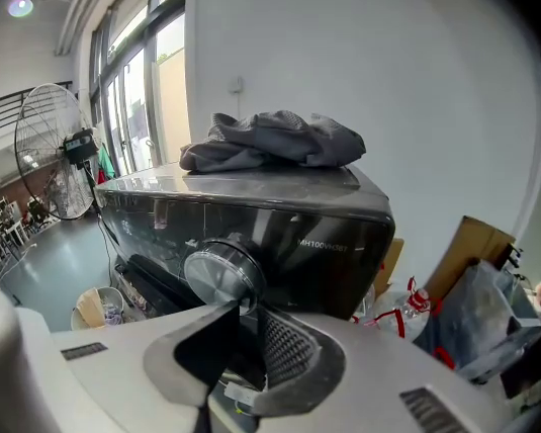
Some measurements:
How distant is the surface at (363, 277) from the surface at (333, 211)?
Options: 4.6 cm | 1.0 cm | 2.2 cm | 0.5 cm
4.6 cm
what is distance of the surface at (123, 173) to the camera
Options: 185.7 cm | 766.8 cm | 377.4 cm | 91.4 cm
185.7 cm
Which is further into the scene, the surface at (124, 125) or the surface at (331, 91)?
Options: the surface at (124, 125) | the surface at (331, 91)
the surface at (124, 125)
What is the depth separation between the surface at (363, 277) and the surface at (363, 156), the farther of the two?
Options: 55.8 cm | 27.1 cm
55.8 cm
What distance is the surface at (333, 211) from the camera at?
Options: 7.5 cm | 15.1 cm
7.5 cm
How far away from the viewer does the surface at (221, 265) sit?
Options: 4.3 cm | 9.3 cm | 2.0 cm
9.3 cm
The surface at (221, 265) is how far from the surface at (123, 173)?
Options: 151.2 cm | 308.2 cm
308.2 cm
